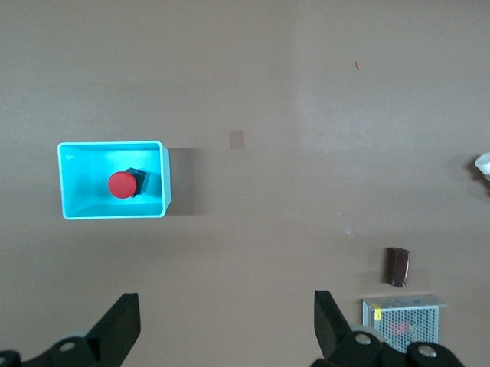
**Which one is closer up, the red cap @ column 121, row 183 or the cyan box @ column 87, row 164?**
red cap

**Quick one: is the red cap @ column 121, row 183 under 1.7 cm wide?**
No

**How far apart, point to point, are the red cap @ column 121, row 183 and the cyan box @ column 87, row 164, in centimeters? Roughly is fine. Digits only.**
11

